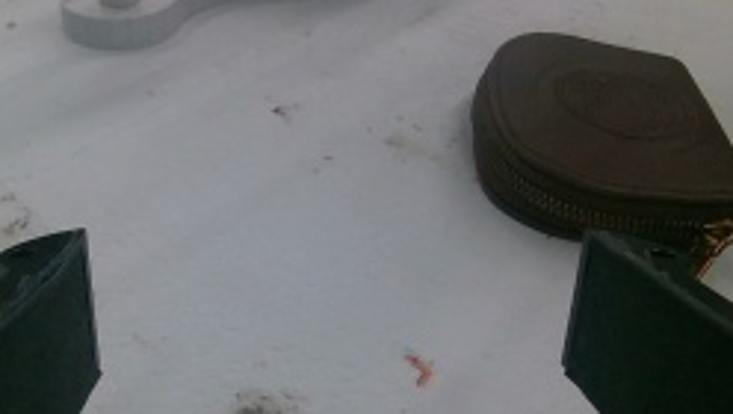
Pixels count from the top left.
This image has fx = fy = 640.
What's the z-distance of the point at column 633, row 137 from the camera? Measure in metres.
0.238 metres

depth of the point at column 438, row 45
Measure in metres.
0.343 metres

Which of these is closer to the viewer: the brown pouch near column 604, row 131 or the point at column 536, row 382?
the point at column 536, row 382

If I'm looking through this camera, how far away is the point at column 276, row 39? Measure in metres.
0.330 metres

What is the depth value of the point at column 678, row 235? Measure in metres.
0.225 metres

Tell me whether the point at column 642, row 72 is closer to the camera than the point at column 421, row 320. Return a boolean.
false

